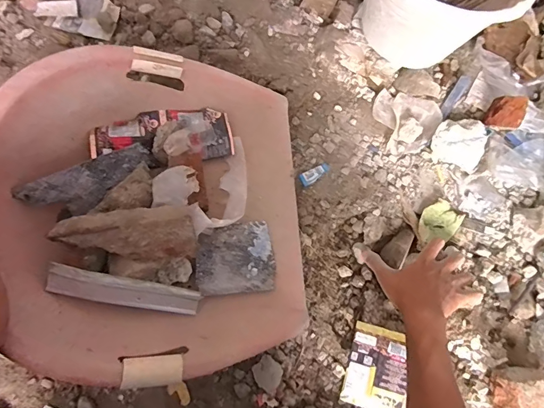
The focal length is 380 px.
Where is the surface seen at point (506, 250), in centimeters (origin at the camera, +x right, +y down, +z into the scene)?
(38.8, 7.6, 62.0)

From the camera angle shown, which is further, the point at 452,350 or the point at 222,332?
the point at 452,350

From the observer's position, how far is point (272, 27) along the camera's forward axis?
2.341ft

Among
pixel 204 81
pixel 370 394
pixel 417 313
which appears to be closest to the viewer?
pixel 417 313

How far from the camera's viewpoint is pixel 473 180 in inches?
24.99

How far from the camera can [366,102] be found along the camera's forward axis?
2.172 feet

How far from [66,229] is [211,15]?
1.514ft

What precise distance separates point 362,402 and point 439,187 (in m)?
0.36

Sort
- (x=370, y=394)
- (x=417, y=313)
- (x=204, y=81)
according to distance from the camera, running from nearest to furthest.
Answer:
1. (x=417, y=313)
2. (x=370, y=394)
3. (x=204, y=81)

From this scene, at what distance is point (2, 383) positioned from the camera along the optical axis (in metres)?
0.54

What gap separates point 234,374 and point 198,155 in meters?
0.33

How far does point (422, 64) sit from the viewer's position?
0.65 meters

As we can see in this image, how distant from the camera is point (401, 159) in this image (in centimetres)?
64.9

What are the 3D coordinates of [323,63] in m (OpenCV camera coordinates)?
(0.091, -0.247, 0.670)

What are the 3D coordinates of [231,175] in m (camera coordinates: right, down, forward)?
(-0.064, -0.046, 0.608)

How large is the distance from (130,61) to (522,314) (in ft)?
2.31

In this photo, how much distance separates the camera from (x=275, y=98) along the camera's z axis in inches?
24.43

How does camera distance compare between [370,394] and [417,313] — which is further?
[370,394]

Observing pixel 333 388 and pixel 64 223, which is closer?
pixel 64 223

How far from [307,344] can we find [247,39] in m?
0.54

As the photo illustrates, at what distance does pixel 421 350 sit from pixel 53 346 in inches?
16.34

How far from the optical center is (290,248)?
576mm

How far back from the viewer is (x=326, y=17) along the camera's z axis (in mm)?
725
